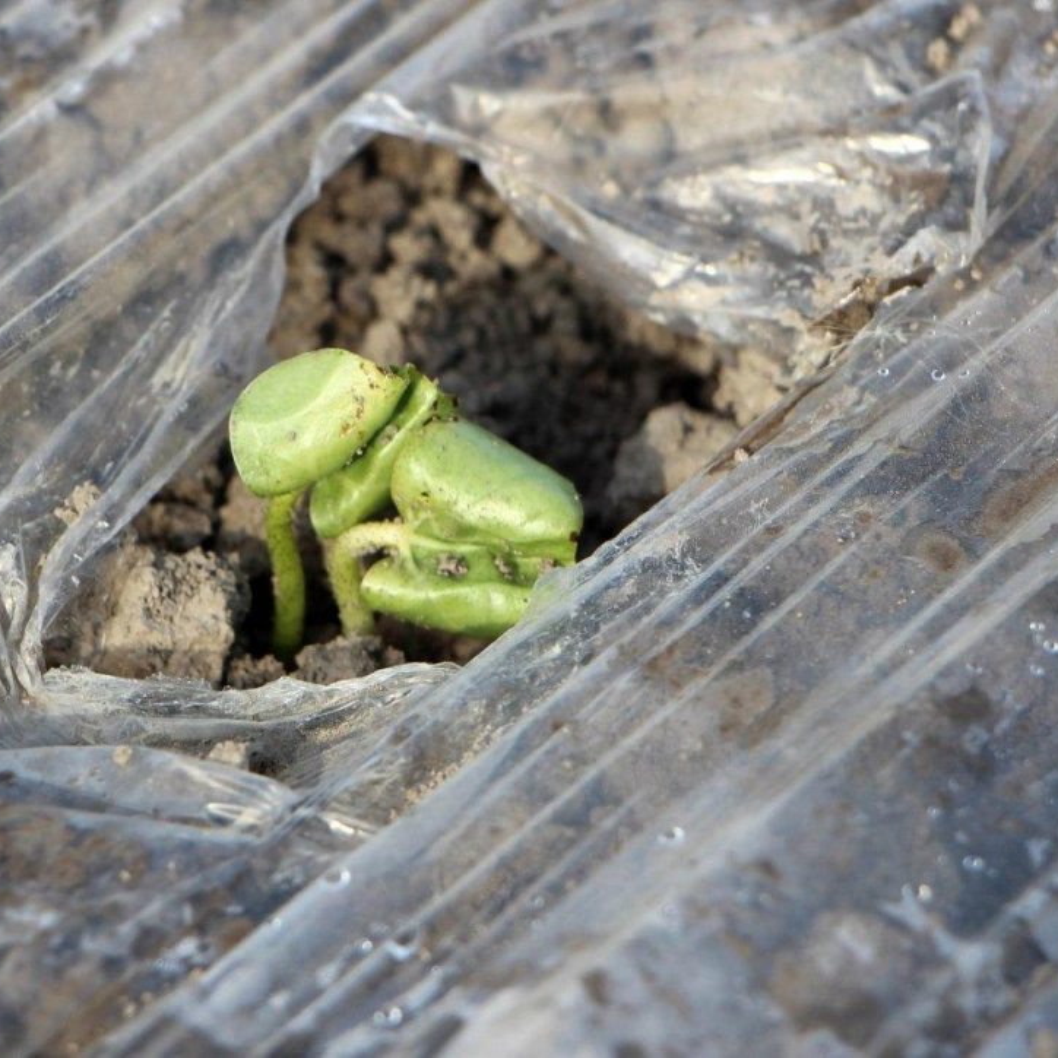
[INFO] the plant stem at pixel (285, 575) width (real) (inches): 0.1
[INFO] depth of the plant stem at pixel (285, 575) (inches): 7.0
